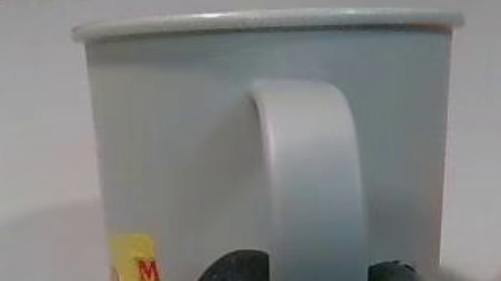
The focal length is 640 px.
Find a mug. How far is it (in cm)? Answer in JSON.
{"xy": [280, 132], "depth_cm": 8.7}
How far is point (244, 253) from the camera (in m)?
0.101
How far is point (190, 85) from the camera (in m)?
0.106
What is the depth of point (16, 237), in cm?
22.1
